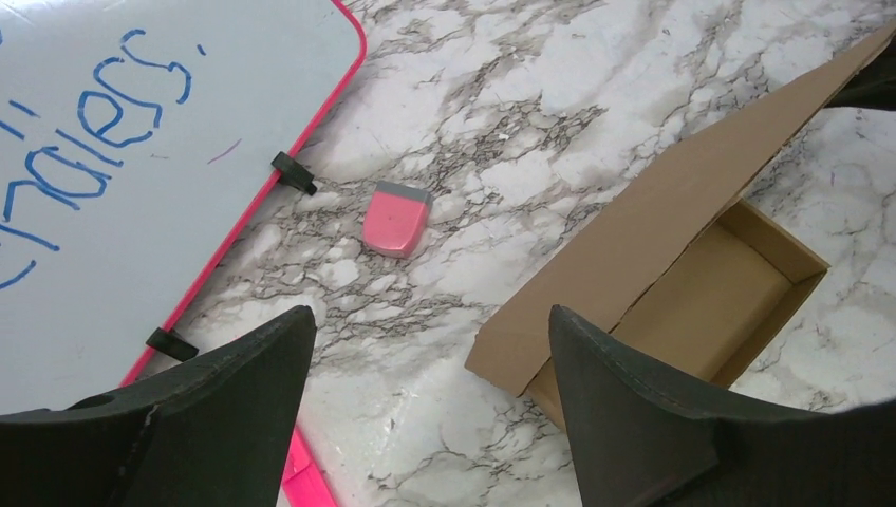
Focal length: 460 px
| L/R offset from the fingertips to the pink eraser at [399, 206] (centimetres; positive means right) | -3.0 |
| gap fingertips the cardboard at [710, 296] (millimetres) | 257 |
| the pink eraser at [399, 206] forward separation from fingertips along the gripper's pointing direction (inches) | 6.6 |
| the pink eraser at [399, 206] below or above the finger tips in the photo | above |
